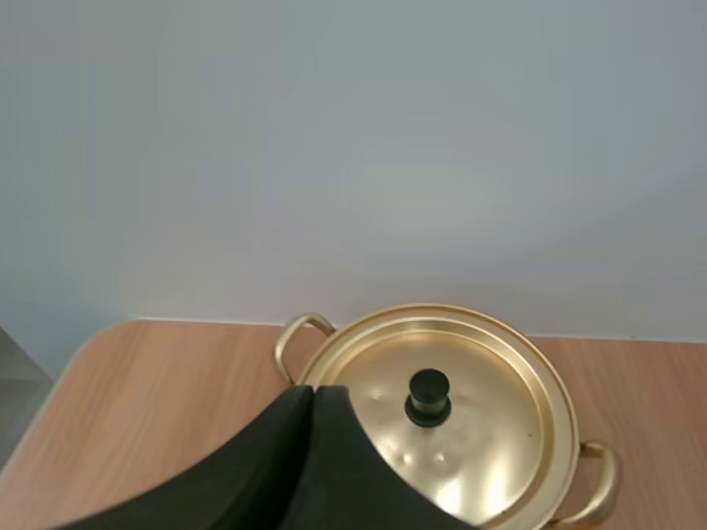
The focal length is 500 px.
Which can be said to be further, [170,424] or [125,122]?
[170,424]

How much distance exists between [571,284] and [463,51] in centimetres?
20.3

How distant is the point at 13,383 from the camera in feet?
4.270

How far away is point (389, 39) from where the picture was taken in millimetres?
264

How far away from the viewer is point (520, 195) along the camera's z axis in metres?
0.327

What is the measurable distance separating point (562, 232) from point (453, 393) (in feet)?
0.453

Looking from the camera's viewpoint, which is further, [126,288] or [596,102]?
[126,288]

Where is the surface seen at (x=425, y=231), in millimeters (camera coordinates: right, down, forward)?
(52, -24, 358)

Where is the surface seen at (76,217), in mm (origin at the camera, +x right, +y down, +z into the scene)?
(-211, -36, 387)

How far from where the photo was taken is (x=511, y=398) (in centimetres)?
30.3

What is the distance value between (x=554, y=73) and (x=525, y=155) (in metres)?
0.052

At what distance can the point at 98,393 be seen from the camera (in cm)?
42.2

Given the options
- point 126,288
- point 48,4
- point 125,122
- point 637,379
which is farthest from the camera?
point 126,288

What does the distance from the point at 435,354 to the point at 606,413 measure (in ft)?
0.489

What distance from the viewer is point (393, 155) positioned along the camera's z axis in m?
0.316

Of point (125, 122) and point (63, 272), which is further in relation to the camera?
point (63, 272)

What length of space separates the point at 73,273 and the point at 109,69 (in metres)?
0.211

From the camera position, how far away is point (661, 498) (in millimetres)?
317

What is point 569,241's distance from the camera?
350 mm

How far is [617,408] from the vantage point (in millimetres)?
368

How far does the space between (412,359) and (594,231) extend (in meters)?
0.155

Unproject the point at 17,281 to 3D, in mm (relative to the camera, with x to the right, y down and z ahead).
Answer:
(-299, 15, 451)

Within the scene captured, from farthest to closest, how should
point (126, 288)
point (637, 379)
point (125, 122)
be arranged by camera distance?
point (126, 288) > point (637, 379) > point (125, 122)
